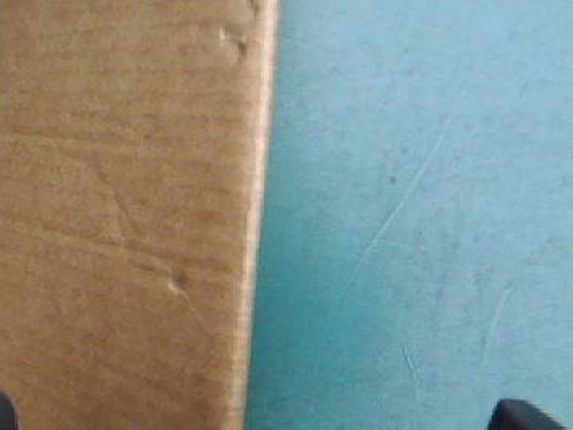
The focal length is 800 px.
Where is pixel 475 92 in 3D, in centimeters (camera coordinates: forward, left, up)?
(24.6, -5.6, 3.7)

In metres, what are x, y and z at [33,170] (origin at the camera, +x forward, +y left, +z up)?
(0.195, 0.063, 0.011)

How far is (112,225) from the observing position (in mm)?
168

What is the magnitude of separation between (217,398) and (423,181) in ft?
0.407

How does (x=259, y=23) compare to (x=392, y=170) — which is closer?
(x=259, y=23)

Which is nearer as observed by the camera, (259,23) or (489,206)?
(259,23)

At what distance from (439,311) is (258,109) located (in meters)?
0.126

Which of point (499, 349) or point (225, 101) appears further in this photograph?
point (499, 349)

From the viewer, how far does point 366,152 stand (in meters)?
0.245

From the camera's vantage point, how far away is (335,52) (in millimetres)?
244

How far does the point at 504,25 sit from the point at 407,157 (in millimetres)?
49

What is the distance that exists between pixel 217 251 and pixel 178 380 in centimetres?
2.7

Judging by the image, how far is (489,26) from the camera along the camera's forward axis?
0.808 ft

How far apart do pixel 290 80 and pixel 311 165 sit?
2.7 centimetres

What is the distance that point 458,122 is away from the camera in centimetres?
24.6

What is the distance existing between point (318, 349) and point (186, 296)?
10.2 centimetres

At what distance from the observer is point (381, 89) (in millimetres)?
245

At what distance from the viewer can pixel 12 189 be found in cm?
20.4

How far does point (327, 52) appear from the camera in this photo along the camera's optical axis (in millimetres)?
244

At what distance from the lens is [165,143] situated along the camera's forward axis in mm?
156

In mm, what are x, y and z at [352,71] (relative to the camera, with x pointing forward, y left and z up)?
(245, -20, 43)
